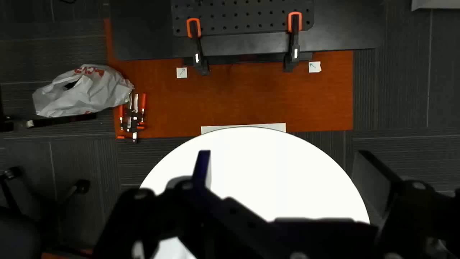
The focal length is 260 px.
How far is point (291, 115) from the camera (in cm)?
132.4
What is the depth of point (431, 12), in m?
1.278
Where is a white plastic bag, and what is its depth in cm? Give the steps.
Location: (86, 91)
Edge pixels: (76, 68), (88, 113)
Size in pixels = √((88 - 76)² + (113 - 68)²) = 47 px
Real size ≈ 21.4 cm
Distance from the camera = focal length · real size / size in pixels = 260 · 21.4 / 47 = 118.4 cm
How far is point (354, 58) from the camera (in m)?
1.302
